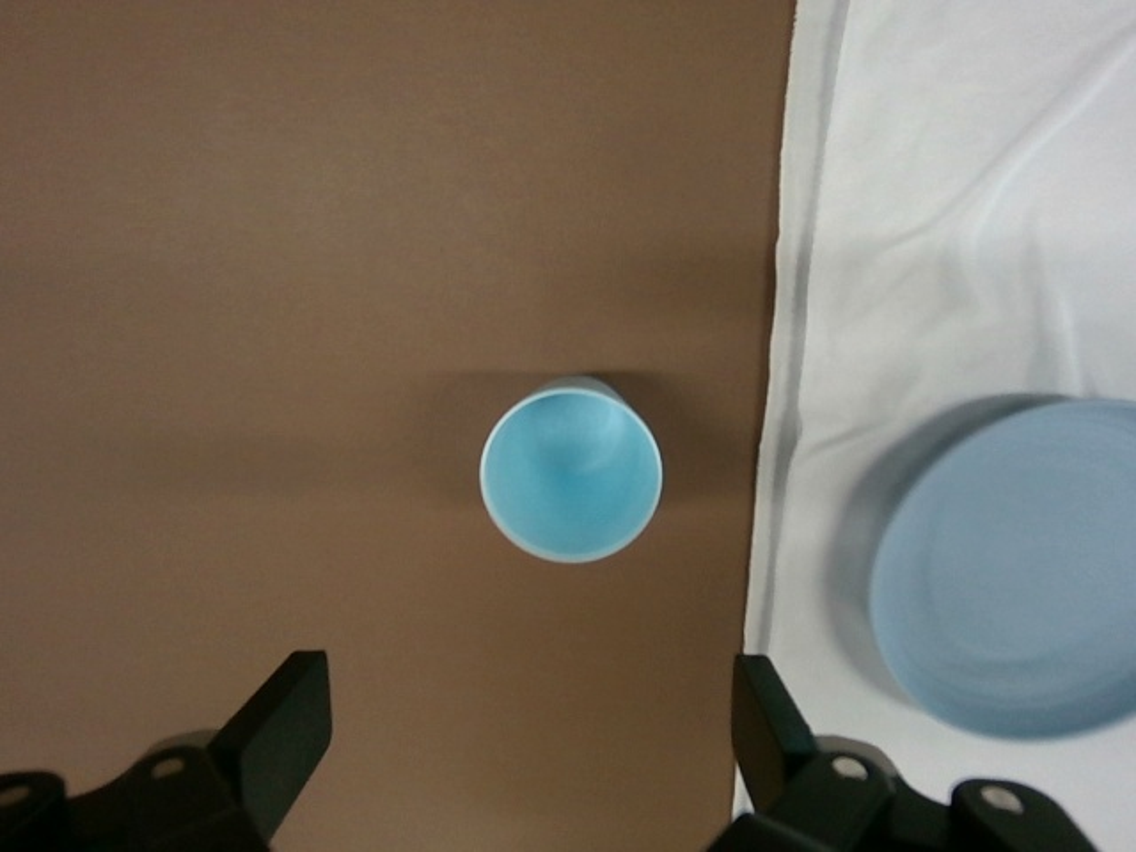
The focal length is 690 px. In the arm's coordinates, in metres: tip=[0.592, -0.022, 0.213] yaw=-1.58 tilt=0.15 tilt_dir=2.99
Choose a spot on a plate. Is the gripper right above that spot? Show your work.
Plate: at (1003, 572)
Spot straight below the gripper: (562, 456)
Gap right in the picture: about 0.243 m
Gap up in the picture: about -0.068 m
Picture right, in the arm's axes = (cos(yaw), sin(yaw)) = (cos(-1.58), sin(-1.58)) = (-0.009, -1.000)
Picture up, in the arm's axes = (-sin(yaw), cos(yaw)) = (1.000, -0.009)
Move = gap right * picture right + gap up * picture up = 0.243 * (-0.009, -1.000) + (-0.068) * (1.000, -0.009) = (-0.070, -0.242) m
New position = tip + move = (0.592, -0.022) + (-0.070, -0.242) = (0.522, -0.264) m
Distance to move = sqrt((-0.070)^2 + (-0.242)^2) = 0.252 m
Lined up (within 0.02 m)? 0.252 >= 0.02, so no
